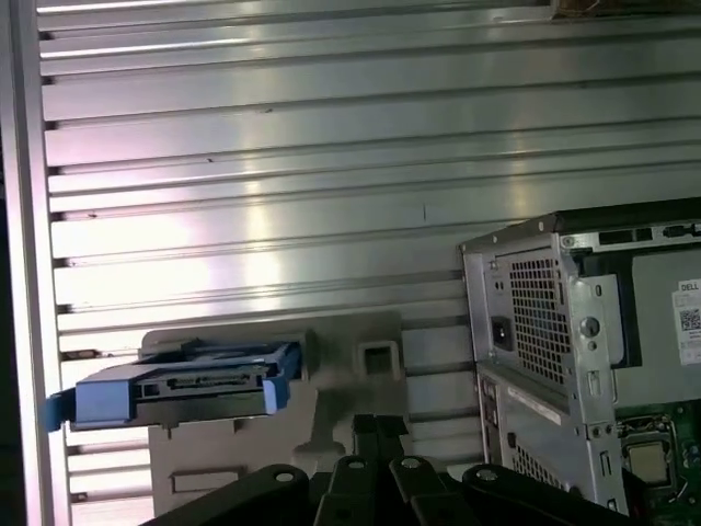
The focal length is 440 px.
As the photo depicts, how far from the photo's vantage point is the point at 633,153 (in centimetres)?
38.0

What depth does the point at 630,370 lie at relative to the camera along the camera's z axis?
21.7 cm

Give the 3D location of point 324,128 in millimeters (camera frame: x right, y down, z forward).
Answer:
(-21, -122, 376)

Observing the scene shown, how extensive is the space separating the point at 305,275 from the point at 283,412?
115 mm

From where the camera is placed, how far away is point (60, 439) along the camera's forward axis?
0.363 m

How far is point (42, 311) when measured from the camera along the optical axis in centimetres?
36.6

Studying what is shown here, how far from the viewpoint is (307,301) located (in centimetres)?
37.1

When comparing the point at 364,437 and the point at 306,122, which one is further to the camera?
the point at 306,122

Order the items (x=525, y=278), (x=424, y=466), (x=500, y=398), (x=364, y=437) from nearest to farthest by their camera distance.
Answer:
(x=424, y=466) → (x=364, y=437) → (x=525, y=278) → (x=500, y=398)

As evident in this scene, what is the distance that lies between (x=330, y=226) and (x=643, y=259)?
229 mm

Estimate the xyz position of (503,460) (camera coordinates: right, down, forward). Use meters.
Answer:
(0.113, 0.140, 0.315)

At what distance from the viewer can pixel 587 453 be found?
202 mm

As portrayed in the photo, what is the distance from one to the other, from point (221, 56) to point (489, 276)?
0.973ft

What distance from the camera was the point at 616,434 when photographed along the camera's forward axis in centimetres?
20.4

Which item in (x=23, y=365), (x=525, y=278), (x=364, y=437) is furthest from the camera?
(x=23, y=365)

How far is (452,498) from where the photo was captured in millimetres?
94

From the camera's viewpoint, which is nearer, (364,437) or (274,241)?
(364,437)

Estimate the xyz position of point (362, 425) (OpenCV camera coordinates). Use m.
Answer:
(0.005, 0.055, 0.151)

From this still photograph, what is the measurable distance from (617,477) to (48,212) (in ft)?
1.464

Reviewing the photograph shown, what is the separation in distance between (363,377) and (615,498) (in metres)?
0.171

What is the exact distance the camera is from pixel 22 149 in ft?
1.216

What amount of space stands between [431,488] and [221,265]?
0.303m
